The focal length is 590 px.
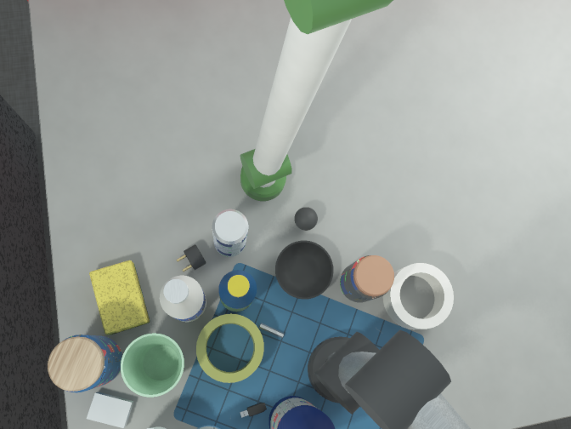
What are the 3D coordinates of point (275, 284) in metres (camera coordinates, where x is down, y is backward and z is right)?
(0.117, -0.987, -0.016)

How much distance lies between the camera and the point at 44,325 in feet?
5.103

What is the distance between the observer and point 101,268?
936mm

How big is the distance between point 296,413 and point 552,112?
756 mm

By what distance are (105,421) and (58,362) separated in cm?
16.0

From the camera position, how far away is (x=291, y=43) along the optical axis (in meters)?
0.485

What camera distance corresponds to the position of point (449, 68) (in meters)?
1.106

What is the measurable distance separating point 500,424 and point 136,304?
63.2 cm

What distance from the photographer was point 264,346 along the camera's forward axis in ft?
3.163

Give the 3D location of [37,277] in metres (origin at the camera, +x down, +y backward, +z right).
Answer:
(0.164, -1.557, -0.642)

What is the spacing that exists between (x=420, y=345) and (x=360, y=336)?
22.6 cm

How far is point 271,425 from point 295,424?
0.151 meters

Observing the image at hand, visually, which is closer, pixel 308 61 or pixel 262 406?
pixel 308 61

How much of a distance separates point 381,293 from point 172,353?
13.56 inches

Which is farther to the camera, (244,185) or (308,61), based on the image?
(244,185)

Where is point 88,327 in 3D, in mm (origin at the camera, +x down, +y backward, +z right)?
(178, -945, -311)

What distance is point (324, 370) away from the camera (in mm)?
821

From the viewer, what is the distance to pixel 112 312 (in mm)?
922

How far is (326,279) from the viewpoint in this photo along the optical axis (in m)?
0.979

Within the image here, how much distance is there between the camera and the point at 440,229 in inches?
40.78
